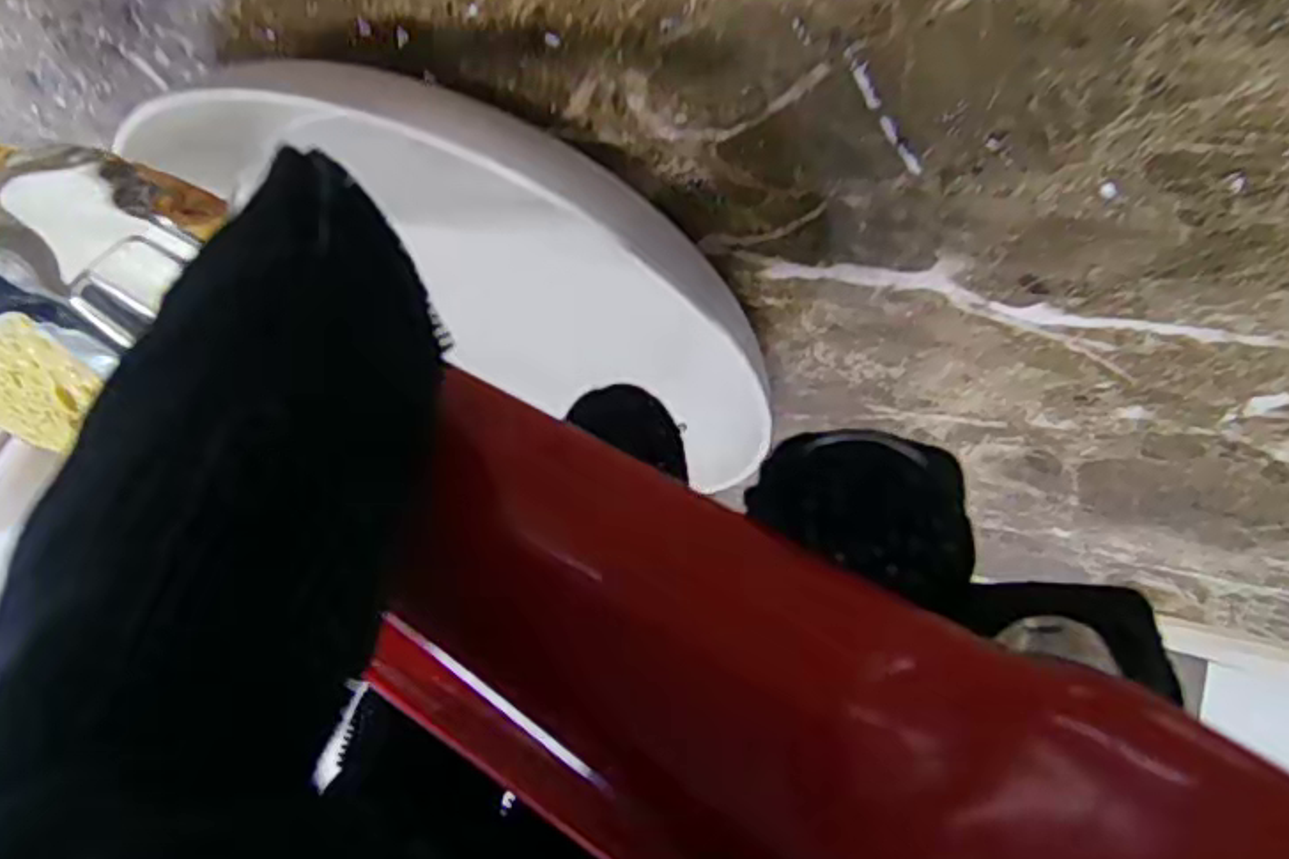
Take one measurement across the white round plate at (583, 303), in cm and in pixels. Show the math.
True span ≈ 19.9 cm
Edge pixels: (219, 73), (769, 415)
Apparent span = √((769 − 219)² + (415 − 73)²) = 648 px
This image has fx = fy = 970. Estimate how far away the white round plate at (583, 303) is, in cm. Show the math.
Distance = focal length × true span ÷ apparent span = 970 × 19.9 ÷ 648 = 29.8 cm
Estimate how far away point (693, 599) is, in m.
0.09
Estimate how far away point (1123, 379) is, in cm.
29.6
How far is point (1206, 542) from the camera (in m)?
0.37
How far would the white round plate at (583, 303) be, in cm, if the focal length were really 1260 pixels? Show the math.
Distance = focal length × true span ÷ apparent span = 1260 × 19.9 ÷ 648 = 38.7 cm
